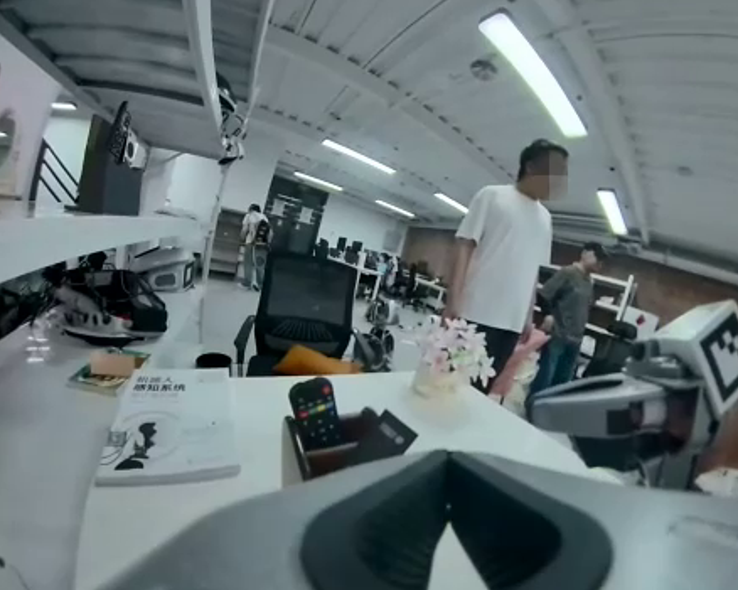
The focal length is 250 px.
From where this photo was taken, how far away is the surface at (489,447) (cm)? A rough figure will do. about 40 cm
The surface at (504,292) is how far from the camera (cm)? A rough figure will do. about 97 cm
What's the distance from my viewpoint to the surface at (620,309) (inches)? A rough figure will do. about 104 in
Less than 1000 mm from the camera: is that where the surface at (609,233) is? no
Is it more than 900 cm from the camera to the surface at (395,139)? no
